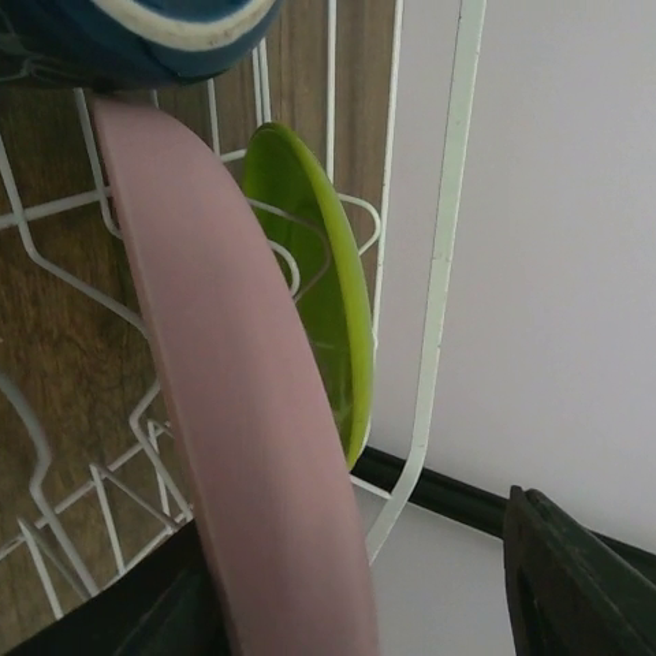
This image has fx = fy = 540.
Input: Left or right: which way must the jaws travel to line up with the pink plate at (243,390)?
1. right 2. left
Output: 2
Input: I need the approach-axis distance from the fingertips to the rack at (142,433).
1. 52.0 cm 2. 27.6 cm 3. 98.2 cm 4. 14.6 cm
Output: 4
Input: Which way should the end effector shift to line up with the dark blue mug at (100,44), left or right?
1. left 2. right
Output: 1
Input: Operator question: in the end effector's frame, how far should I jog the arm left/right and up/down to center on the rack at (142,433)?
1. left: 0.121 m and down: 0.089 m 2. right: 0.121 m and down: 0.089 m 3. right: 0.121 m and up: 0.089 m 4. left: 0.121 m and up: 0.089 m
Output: 1
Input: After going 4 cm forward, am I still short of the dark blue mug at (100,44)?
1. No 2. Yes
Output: 1
